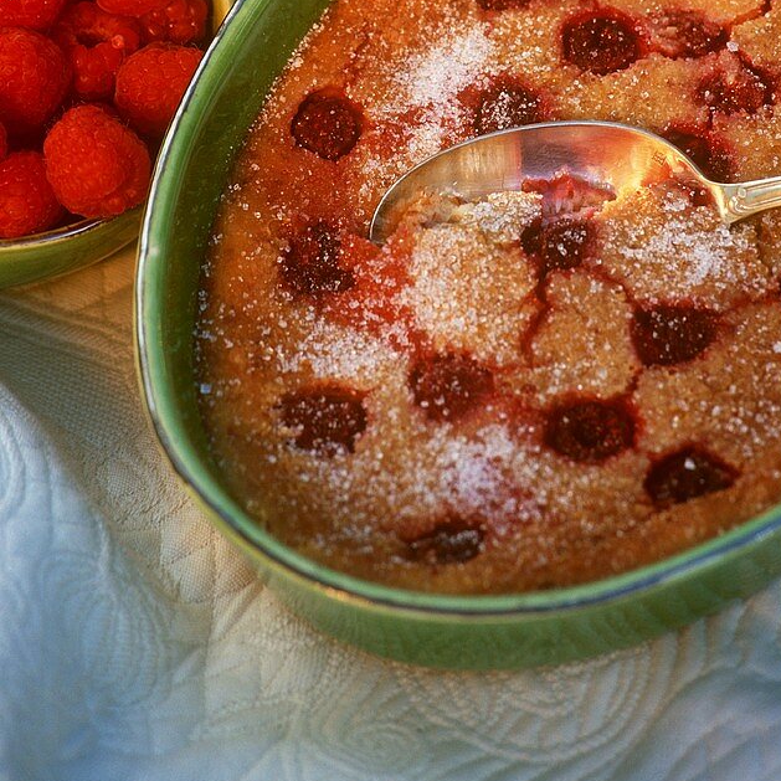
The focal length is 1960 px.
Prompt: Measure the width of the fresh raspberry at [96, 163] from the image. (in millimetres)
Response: 21mm

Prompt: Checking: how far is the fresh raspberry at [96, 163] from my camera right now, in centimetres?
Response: 42.0cm

